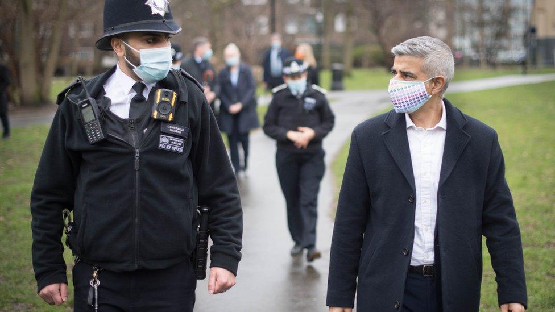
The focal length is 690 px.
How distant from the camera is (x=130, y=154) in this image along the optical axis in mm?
2961

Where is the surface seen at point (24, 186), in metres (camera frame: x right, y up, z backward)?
(-3.80, -0.46, -10.34)

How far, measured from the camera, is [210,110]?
3.31m

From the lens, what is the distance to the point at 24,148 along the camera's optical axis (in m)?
14.3

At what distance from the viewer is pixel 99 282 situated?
301 cm

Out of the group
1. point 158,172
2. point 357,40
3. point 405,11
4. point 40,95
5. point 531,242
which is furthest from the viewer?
point 357,40

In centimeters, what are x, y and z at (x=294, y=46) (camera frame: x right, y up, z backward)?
(76, 479, -3017)

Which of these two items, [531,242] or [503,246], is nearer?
[503,246]

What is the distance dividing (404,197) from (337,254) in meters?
0.45

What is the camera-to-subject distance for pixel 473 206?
3180mm

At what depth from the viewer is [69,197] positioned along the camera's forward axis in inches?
125

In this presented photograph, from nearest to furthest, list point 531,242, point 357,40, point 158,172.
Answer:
point 158,172, point 531,242, point 357,40

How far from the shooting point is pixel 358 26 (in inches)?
2311

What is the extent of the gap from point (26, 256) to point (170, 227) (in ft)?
14.7

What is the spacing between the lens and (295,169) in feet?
24.0

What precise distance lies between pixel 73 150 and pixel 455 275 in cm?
181

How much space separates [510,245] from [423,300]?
1.59 ft

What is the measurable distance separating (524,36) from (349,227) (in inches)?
1850

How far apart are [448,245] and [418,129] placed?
1.88ft

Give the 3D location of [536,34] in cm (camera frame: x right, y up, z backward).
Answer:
(1972, 922, -5234)

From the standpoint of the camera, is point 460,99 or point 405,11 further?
point 405,11

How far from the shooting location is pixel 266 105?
23.1 meters

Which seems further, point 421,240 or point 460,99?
point 460,99
